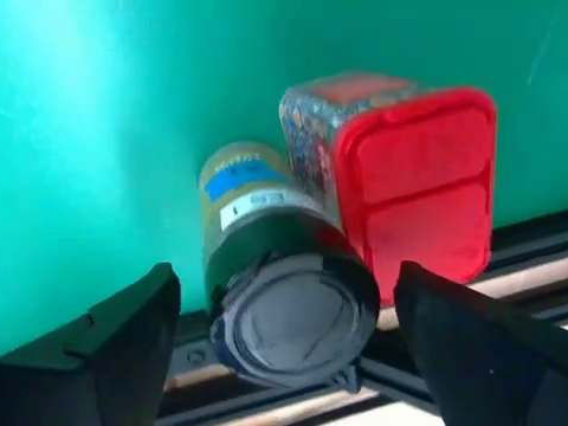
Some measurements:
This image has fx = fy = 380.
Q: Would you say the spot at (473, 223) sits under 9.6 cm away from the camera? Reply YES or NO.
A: NO.
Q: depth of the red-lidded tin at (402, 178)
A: Somewhere near 11.4 cm.
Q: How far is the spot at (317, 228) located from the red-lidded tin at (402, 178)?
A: Around 3.1 cm.
